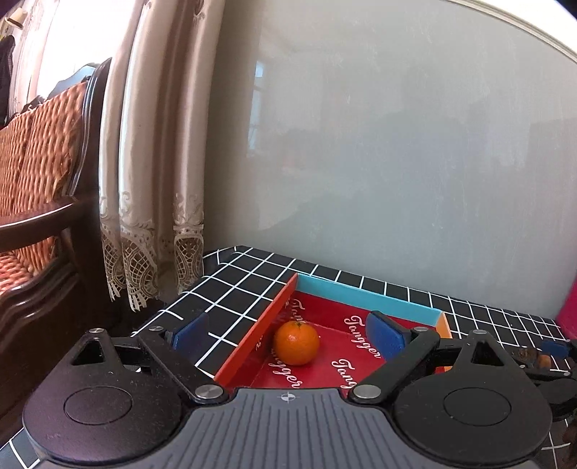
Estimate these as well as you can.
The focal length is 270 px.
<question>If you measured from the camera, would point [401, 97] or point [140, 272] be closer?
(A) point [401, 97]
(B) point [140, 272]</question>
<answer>A</answer>
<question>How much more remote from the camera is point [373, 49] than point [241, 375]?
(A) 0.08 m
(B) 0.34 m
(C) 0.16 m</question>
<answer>C</answer>
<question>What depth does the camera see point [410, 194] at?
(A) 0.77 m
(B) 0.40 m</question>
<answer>B</answer>
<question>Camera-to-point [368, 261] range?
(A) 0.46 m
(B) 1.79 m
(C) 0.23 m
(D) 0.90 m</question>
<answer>A</answer>
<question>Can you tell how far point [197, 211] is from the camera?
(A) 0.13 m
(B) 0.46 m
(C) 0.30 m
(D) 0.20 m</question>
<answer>B</answer>
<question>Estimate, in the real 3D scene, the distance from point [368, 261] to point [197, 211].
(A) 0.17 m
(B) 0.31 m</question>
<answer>B</answer>
